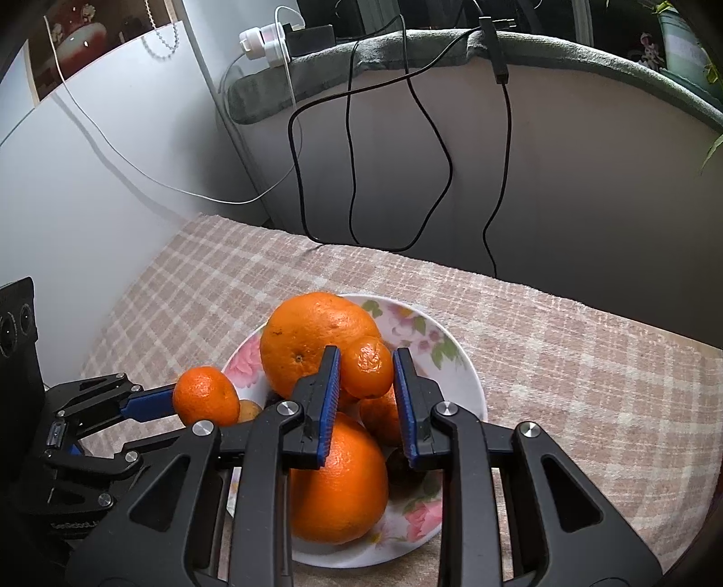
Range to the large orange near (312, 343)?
I'd estimate 139 mm.
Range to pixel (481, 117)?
I'd estimate 233 mm.
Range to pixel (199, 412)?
I'd estimate 103 mm.
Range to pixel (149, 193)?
I'd estimate 360 mm.
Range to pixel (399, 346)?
I'd estimate 178 mm.
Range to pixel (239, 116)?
I'd estimate 389 mm.
